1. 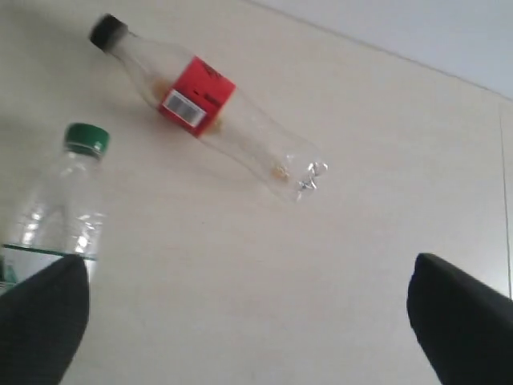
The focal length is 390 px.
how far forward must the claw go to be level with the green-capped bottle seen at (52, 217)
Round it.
Close to 19 cm.
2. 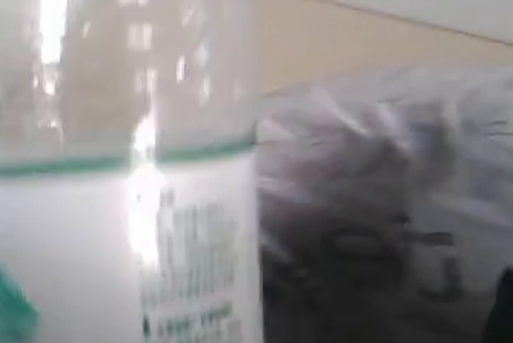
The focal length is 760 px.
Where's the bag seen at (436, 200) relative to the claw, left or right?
My answer: right.
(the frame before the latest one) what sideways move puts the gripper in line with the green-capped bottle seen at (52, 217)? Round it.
Should be 16 cm to the left.
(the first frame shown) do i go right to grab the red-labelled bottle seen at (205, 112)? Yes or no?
no
